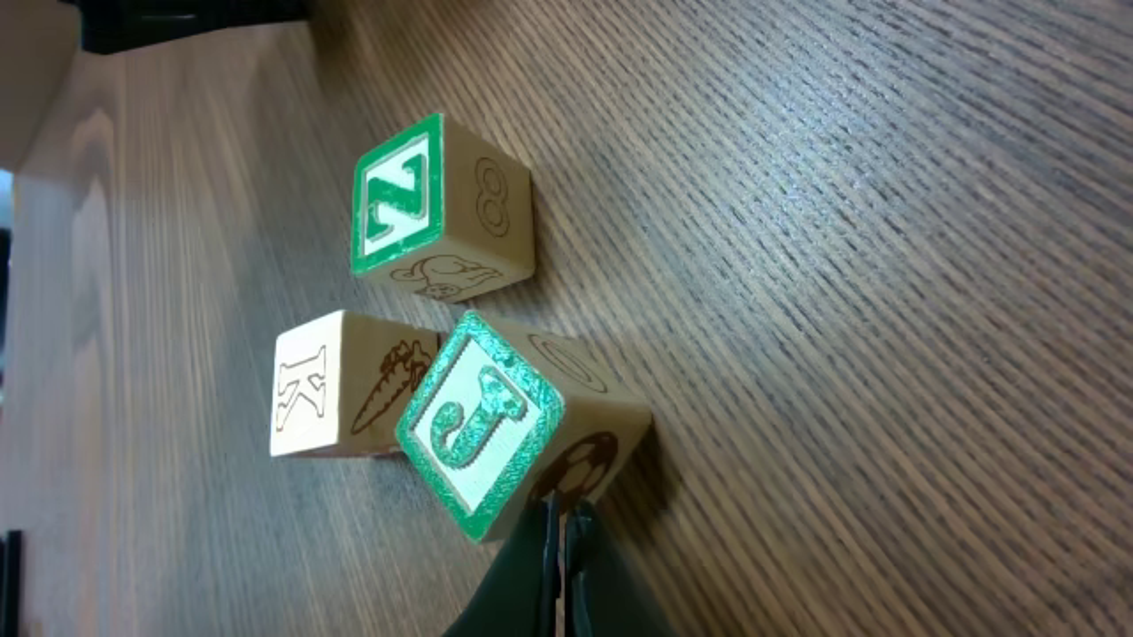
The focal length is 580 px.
is the green-faced wooden cube seen at [443, 237] more than 8 cm across
Return JSON.
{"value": false}
With respect to the picture, does the circle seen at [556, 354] head down or up to reach the green-faced wooden cube seen at [443, 237]? Return JSON.
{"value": "up"}
